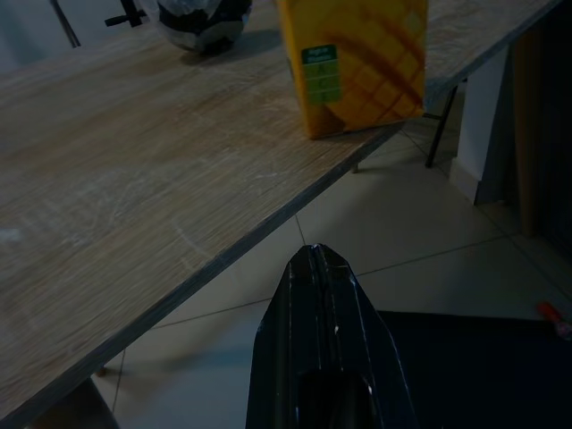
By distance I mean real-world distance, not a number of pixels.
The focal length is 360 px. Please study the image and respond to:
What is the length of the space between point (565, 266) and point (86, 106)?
1.133 metres

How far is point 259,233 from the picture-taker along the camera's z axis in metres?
0.164

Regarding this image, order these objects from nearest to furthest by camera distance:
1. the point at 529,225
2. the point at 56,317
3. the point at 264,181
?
the point at 56,317 < the point at 264,181 < the point at 529,225

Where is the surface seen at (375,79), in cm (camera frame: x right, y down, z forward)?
(4.9, -7.1, 19.0)

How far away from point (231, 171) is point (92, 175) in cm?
10.0

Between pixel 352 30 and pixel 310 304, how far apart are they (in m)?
0.146

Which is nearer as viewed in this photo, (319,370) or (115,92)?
(319,370)

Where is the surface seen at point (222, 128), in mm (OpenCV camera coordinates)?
(-44, -60, 252)

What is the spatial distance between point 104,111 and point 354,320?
0.343 metres

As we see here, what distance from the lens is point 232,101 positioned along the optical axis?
0.289 meters

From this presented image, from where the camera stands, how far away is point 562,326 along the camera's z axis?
2.626 ft

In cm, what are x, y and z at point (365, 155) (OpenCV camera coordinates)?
(4.6, -3.3, 20.5)

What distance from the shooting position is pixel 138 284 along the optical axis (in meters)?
0.146

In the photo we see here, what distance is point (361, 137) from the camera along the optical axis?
207 millimetres

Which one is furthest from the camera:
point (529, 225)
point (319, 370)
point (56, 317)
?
point (529, 225)

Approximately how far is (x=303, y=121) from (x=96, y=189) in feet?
0.437

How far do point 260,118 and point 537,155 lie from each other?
0.887 metres

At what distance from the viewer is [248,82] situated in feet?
1.036

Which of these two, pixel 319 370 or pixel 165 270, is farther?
pixel 165 270

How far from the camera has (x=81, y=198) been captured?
212 mm

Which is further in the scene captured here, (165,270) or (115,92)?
(115,92)

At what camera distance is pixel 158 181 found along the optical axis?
0.210 m

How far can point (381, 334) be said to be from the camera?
0.073 metres
